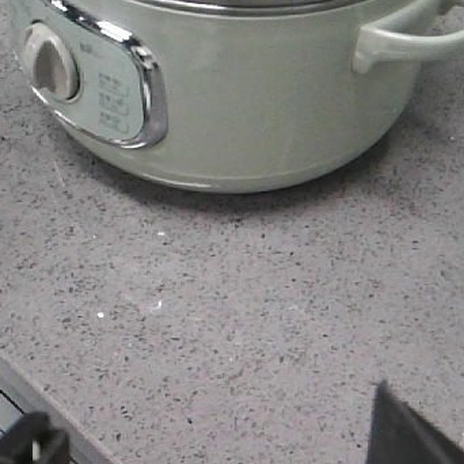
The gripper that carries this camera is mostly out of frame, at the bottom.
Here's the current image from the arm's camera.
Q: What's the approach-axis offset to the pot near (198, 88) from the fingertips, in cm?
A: 22.9 centimeters
